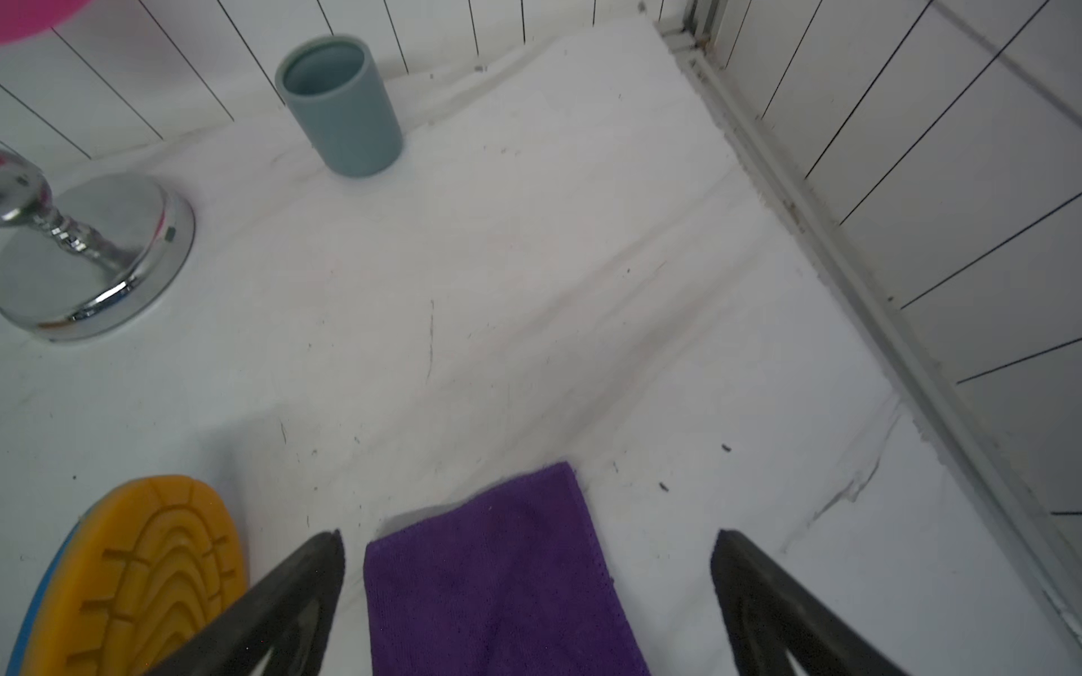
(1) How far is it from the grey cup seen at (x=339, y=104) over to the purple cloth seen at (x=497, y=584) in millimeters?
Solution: about 321 millimeters
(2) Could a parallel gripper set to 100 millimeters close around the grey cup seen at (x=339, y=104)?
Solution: yes
